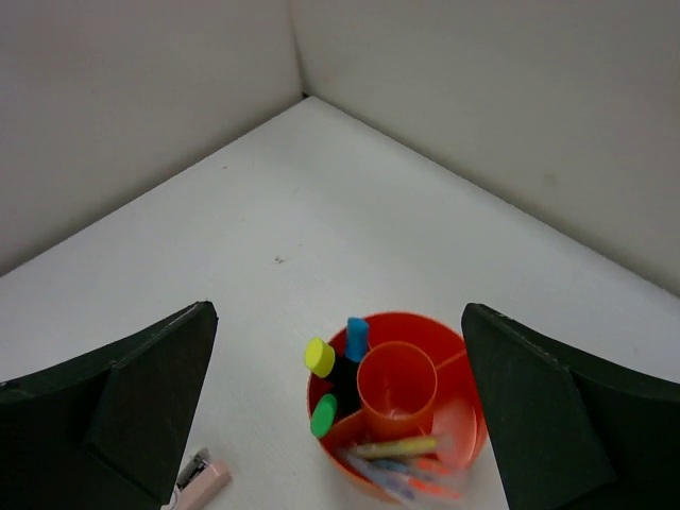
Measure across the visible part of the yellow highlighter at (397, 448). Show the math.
True size ≈ 7.3 cm
Edges: (355, 454), (450, 441)
Apparent size = sqrt((450 - 355)^2 + (454 - 441)^2) = 96 px
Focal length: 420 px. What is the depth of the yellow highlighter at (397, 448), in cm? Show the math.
Distance = focal length * true size / apparent size = 420 * 7.3 / 96 = 31.9 cm
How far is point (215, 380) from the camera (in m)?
0.463
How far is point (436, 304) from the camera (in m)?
0.492
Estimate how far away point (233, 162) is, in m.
0.713
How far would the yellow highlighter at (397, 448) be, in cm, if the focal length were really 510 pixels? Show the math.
Distance = focal length * true size / apparent size = 510 * 7.3 / 96 = 38.8 cm
